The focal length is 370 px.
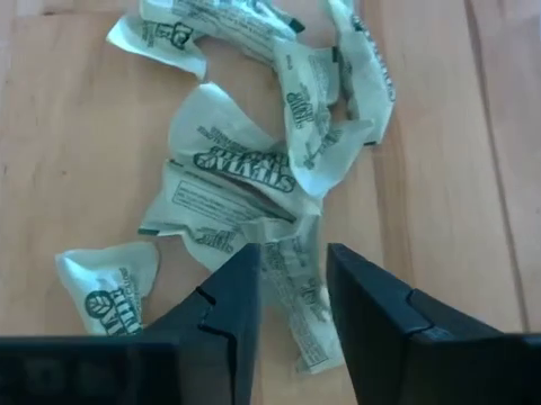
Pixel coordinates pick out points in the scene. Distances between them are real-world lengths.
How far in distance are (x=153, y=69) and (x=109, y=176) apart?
0.140 ft

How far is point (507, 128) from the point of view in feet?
0.436

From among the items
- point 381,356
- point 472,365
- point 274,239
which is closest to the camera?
point 472,365

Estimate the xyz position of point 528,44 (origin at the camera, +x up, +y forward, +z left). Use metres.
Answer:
(0.060, 0.139, -0.098)

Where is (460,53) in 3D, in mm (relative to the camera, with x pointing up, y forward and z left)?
(56, 138, -71)

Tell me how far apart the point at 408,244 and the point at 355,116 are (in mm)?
47

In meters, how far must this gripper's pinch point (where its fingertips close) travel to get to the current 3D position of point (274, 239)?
0.012

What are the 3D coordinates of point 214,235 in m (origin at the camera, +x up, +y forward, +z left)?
(-0.011, 0.118, 0.018)

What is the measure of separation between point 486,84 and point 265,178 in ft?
0.300

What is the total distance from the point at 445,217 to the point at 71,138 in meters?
0.135

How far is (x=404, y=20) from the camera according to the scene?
0.459ft

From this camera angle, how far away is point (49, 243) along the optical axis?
0.124 metres

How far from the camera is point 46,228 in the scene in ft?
0.409

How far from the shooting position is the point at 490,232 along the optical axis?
126mm

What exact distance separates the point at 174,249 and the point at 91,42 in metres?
0.085

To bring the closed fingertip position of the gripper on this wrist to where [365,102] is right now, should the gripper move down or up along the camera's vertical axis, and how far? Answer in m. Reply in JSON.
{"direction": "up", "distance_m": 0.051}

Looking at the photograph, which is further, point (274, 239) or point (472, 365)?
point (274, 239)

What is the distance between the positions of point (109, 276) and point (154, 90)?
67 mm

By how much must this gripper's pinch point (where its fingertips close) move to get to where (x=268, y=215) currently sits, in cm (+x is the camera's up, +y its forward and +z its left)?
(1.4, 0.7, 1.0)

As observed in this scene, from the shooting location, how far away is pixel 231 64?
13.5 cm

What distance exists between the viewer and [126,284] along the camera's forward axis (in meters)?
0.114

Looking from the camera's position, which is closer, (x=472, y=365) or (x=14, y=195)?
(x=472, y=365)

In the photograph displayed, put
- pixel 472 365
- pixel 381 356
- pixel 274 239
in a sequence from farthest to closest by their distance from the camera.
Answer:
pixel 274 239
pixel 381 356
pixel 472 365

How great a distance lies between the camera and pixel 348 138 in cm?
11.9

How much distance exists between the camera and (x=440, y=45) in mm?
138

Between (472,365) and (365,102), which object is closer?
(472,365)

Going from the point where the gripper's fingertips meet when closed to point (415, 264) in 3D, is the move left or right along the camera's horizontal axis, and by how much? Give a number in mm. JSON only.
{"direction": "right", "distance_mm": 39}
